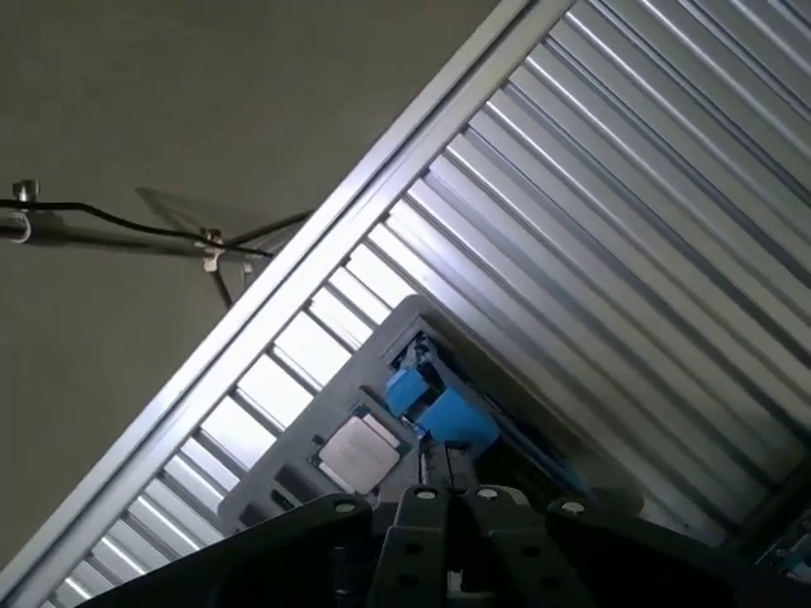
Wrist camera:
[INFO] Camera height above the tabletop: 33.9 centimeters
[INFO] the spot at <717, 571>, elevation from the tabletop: 26.1 centimeters
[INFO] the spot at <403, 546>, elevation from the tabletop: 25.5 centimeters
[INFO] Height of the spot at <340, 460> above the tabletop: 2.2 centimeters
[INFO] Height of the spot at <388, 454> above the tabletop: 2.1 centimeters
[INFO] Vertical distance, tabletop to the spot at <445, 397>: 15.8 centimeters
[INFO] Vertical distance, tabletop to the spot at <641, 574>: 25.1 centimeters
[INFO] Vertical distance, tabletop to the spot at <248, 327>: 0.0 centimeters
